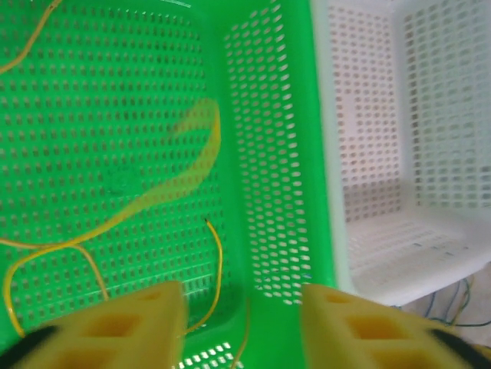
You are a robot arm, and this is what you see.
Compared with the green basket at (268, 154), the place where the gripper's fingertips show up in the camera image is lower.
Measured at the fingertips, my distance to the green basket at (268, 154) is 17 cm.
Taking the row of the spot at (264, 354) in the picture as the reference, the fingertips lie above it.
